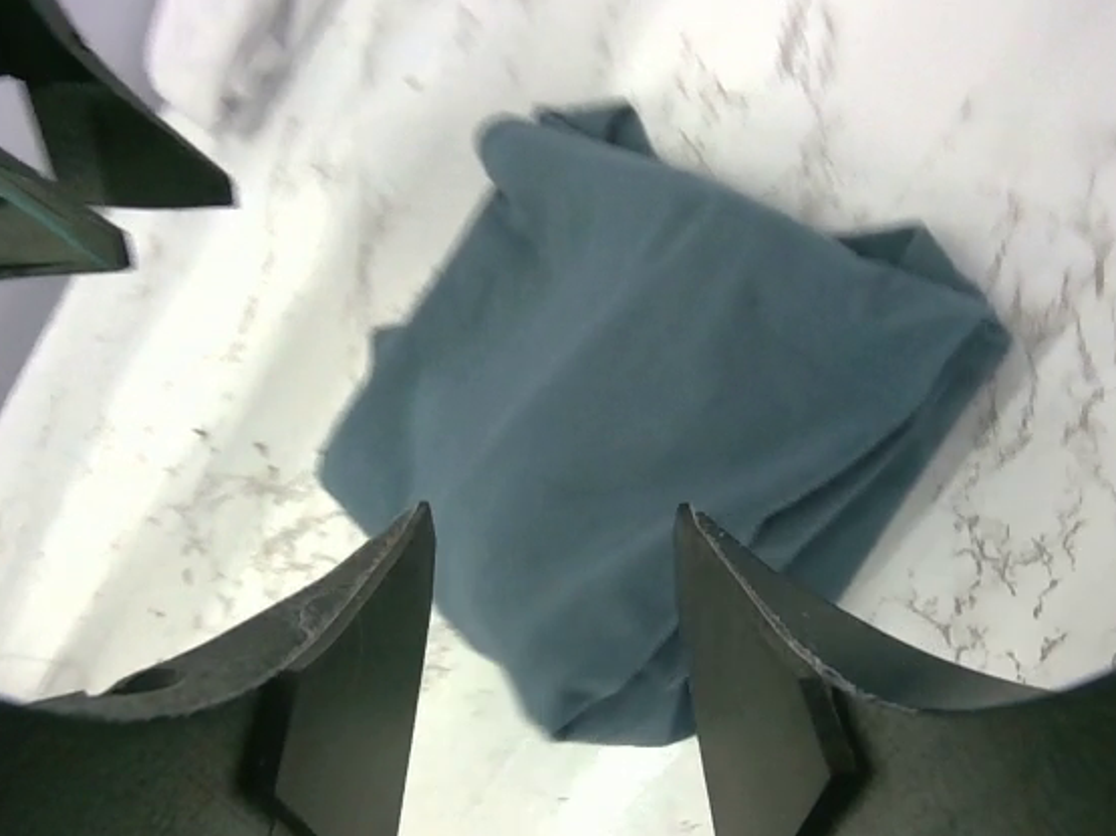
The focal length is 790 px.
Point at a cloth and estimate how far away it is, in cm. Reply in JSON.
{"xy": [635, 343], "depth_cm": 25.6}
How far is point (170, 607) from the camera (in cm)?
46.8
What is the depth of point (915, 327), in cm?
22.6
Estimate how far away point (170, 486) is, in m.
0.499
